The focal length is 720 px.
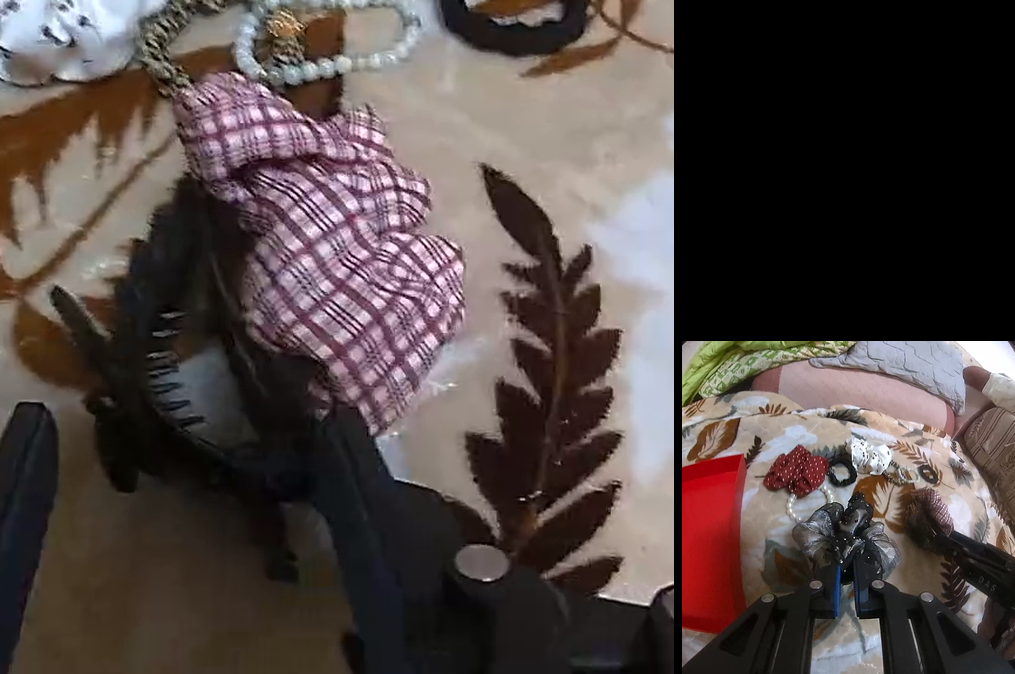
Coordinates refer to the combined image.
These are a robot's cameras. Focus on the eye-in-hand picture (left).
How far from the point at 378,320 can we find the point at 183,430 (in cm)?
5.5

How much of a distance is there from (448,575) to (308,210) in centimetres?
8.6

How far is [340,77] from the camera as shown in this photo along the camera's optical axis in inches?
8.83

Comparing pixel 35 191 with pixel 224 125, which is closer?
pixel 224 125

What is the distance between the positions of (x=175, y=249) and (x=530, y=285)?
3.62 inches

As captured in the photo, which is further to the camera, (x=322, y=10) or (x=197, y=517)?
(x=322, y=10)

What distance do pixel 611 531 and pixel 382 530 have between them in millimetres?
89

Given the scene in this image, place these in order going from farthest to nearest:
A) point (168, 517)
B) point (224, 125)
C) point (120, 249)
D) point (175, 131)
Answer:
1. point (175, 131)
2. point (120, 249)
3. point (168, 517)
4. point (224, 125)

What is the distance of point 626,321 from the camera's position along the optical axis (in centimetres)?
17.7

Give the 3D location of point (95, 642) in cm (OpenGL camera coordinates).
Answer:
(-5.1, -7.1, -14.6)

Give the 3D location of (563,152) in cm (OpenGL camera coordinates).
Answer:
(7.0, 5.2, -20.4)

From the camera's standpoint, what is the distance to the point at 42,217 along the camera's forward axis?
203 millimetres

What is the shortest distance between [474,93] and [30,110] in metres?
0.151

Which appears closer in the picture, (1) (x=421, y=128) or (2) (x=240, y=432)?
(2) (x=240, y=432)

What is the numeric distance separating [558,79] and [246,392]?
0.481ft

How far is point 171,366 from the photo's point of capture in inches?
6.70

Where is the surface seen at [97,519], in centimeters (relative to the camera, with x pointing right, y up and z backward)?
(-5.5, -4.5, -16.2)

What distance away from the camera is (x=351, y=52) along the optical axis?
0.229 m

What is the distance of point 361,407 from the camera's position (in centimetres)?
13.7

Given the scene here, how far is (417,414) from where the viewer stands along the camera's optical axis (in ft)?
0.564

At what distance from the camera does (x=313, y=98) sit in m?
0.221

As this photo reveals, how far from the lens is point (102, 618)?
0.491ft

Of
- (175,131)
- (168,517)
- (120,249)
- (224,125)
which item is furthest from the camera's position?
(175,131)
